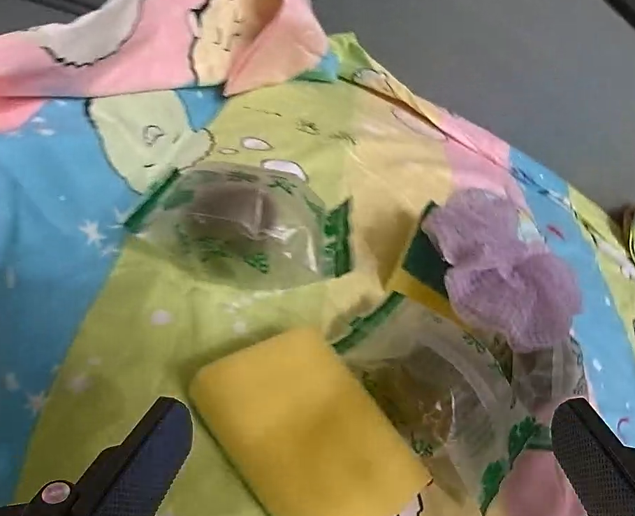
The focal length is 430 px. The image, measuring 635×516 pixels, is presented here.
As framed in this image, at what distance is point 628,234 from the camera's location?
541mm

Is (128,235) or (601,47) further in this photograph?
(601,47)

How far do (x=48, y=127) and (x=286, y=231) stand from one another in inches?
6.25

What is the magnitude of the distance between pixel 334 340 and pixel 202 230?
0.272 feet

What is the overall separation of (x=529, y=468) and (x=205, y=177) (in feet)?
0.797

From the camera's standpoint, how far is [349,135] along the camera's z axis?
377 millimetres

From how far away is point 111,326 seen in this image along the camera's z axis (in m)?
0.180

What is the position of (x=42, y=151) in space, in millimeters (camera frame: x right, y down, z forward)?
(-152, -59, 197)

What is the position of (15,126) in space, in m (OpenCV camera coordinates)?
(-0.175, -0.075, 0.193)

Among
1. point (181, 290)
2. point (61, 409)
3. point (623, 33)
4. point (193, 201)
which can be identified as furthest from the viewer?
point (623, 33)

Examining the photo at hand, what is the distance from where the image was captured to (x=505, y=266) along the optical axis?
21.3cm

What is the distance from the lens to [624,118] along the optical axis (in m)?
0.524

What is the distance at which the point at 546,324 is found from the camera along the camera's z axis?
20.9 centimetres

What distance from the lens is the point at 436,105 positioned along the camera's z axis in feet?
1.741

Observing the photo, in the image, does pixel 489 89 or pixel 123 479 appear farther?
pixel 489 89

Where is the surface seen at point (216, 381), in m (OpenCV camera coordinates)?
(-0.040, 0.046, 0.158)

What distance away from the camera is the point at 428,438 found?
0.538ft

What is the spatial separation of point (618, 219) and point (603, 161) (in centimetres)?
12.4

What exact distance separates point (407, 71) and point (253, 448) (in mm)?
501

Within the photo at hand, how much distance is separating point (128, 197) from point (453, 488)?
0.241 m

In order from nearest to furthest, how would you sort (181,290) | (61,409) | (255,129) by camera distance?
(61,409) → (181,290) → (255,129)

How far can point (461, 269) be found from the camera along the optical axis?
0.717ft

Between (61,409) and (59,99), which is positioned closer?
(61,409)
